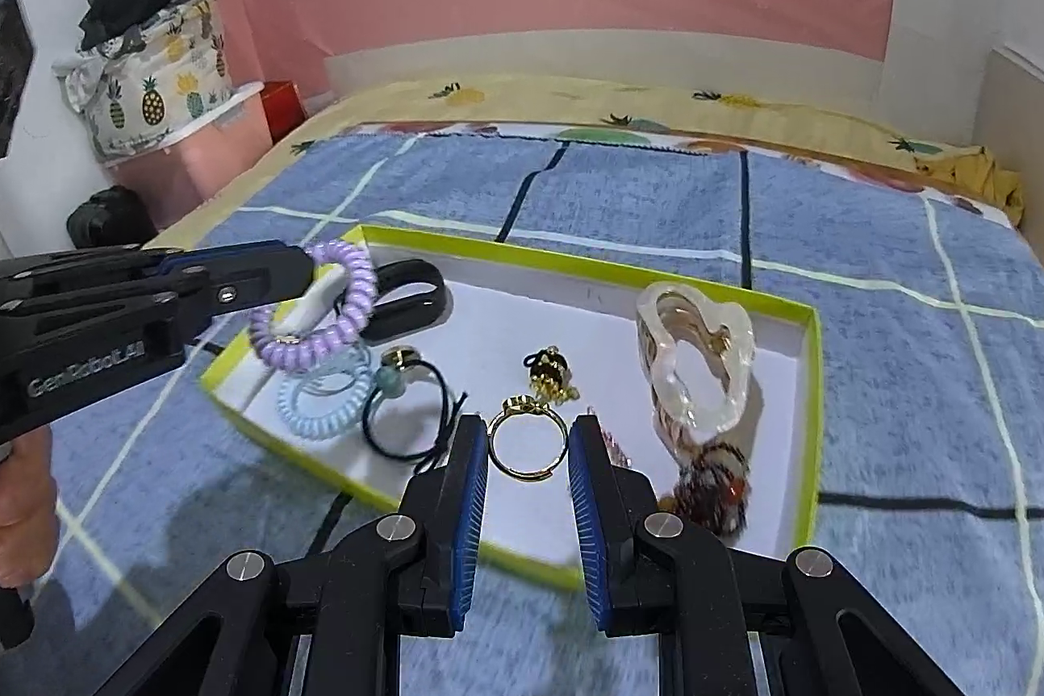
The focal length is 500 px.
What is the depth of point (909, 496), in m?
0.162
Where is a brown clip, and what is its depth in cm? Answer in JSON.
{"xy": [713, 485], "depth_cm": 16.7}
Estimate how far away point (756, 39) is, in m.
1.006
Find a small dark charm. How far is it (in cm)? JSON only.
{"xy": [549, 372], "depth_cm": 22.9}
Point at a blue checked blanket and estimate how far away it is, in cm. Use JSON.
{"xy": [931, 412], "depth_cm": 19.0}
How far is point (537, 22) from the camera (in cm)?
119.8
